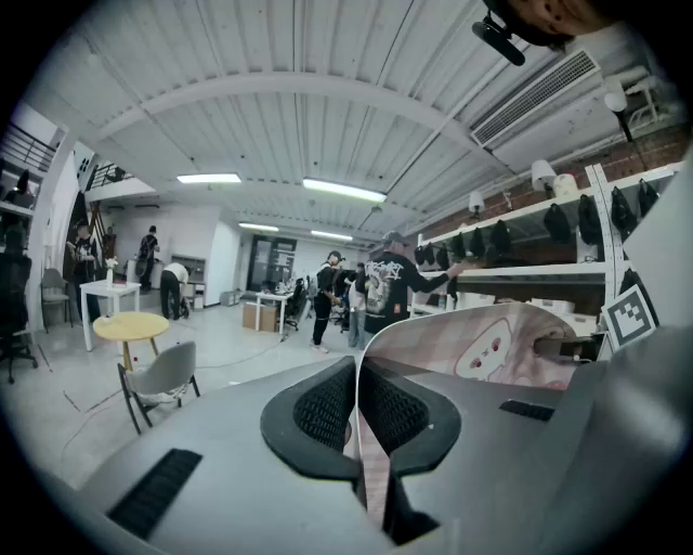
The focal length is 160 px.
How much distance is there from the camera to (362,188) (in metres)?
2.10

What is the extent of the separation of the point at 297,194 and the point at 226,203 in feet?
7.69

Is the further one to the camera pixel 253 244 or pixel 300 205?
pixel 253 244

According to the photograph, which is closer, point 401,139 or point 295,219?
point 401,139

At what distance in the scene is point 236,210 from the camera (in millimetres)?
4039

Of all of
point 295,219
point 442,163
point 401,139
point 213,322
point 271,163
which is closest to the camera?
point 401,139

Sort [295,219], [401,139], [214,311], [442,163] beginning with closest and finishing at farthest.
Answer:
[401,139]
[442,163]
[214,311]
[295,219]

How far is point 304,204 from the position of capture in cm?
354.2

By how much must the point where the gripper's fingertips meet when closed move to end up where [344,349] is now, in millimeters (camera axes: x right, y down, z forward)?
(-108, 1226, 2606)

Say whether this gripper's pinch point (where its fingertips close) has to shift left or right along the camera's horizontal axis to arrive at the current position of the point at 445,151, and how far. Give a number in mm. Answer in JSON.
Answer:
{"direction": "right", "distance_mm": 1116}

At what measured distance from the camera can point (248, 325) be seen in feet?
9.41

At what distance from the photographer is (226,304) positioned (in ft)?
13.24

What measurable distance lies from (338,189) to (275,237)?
3.48 m

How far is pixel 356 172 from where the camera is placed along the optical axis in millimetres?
2244

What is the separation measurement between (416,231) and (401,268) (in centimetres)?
236.6

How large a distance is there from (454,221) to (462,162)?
0.93 metres

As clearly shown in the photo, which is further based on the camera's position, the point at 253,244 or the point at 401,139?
the point at 253,244

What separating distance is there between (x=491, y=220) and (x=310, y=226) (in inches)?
171.80

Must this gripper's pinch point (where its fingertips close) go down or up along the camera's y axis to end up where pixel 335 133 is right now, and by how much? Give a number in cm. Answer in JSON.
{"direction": "up", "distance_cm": 170.1}

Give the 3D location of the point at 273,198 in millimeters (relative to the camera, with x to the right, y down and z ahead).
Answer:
(-1756, -1764, 3327)

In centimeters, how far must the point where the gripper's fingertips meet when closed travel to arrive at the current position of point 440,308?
189.6

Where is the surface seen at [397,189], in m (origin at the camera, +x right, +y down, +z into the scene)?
(0.796, -1.470, 2.516)

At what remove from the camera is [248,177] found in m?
2.42

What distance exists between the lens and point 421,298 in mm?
2898

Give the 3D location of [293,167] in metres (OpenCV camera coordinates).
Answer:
(-0.881, -1.697, 2.205)

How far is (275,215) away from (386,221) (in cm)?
311.5

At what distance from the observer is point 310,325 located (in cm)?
377.4
